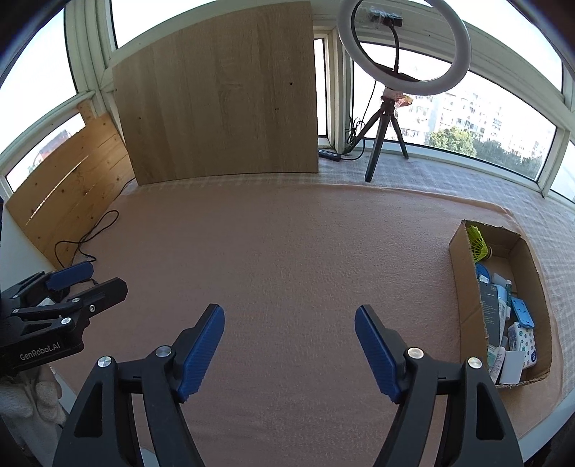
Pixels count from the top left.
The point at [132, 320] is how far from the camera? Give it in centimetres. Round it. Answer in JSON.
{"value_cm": 29}

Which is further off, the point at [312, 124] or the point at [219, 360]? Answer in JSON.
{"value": "point at [312, 124]"}

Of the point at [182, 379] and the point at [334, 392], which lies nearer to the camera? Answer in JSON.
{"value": "point at [182, 379]"}

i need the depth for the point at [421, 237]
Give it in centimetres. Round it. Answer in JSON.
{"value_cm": 32}

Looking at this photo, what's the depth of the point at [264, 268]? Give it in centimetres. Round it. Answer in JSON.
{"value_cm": 33}

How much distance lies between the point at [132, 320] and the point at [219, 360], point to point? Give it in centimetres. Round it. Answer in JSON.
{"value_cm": 18}

